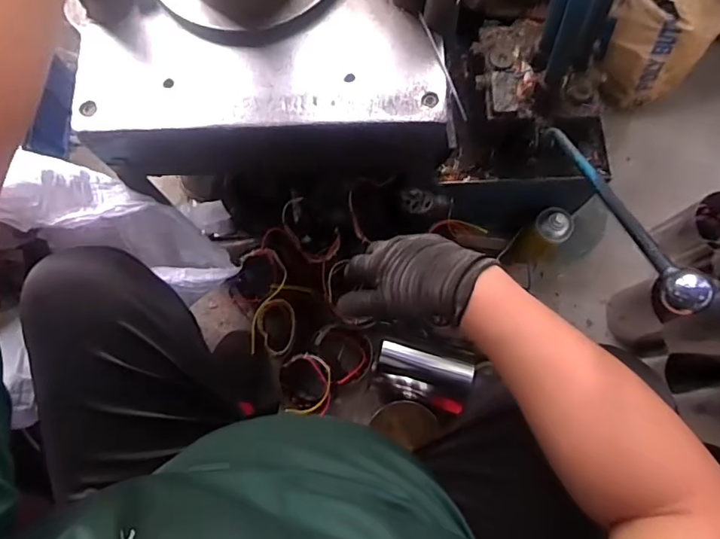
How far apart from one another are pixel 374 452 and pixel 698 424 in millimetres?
506

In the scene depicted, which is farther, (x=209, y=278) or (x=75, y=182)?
(x=209, y=278)

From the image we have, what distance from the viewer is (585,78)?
73.0 centimetres

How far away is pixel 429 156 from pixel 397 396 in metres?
0.420

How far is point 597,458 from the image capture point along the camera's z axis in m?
0.403

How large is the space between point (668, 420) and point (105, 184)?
0.704 m

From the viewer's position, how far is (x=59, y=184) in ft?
2.108

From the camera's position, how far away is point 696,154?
115.3 centimetres

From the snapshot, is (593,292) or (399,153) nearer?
(399,153)

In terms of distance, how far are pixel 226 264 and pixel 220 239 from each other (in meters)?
0.269

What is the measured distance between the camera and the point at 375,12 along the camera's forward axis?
65.3 centimetres

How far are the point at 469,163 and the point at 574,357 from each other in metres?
0.454

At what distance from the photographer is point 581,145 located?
0.807 metres

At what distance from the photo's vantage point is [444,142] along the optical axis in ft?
2.334

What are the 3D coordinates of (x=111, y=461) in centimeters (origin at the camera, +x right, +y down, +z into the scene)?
(-26.9, 20.7, 55.0)

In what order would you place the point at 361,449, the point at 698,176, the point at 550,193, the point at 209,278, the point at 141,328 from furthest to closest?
the point at 698,176, the point at 550,193, the point at 209,278, the point at 141,328, the point at 361,449

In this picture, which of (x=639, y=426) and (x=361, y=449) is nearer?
(x=639, y=426)

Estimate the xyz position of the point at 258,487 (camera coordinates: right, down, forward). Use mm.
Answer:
(-75, 161, 376)

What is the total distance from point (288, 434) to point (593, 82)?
0.637 metres

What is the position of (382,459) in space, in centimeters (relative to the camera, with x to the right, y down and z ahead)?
(2.1, 17.8, 47.7)

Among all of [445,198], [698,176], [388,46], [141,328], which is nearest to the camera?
[141,328]

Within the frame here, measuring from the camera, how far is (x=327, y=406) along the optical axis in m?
0.894

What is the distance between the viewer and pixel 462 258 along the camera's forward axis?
0.463 meters
